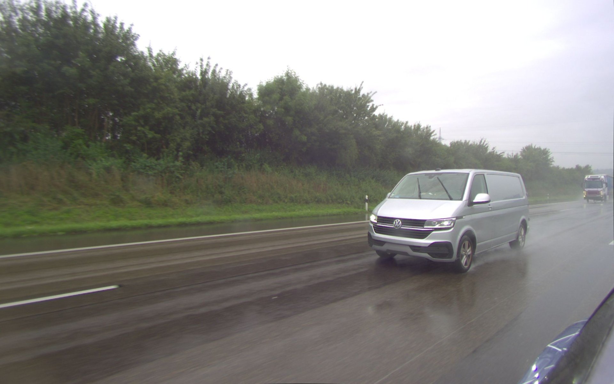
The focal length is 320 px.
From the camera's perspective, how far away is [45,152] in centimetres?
1441

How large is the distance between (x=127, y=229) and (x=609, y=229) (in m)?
17.6

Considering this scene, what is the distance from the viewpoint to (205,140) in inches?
819

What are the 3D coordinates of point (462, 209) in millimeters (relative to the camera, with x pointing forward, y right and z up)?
(5745, 2889, -366)

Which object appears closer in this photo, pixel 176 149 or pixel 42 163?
pixel 42 163

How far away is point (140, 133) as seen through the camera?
16.7 m

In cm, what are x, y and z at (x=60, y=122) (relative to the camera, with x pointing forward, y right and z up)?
(1737, -1328, 349)

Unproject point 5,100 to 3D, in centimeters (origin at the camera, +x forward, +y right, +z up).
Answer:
(1535, -1437, 406)

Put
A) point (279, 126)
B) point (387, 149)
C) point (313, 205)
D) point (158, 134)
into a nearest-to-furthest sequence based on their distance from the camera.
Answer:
point (158, 134) → point (313, 205) → point (279, 126) → point (387, 149)

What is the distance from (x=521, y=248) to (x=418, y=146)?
93.9 ft

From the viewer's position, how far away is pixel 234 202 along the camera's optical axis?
18180mm

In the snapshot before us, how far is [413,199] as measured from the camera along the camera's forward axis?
655 centimetres

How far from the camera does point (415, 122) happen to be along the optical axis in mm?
37237

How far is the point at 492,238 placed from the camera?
6486mm

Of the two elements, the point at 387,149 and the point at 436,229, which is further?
the point at 387,149

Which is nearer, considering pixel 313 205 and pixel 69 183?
pixel 69 183

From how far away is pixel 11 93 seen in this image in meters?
15.8

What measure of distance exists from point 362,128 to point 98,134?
2189 cm

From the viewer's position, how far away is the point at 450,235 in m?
5.66

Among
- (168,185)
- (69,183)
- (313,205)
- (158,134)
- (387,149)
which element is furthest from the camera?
(387,149)

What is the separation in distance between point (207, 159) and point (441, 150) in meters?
32.6

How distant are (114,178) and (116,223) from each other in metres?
4.92

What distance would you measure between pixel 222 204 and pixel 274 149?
31.5 feet
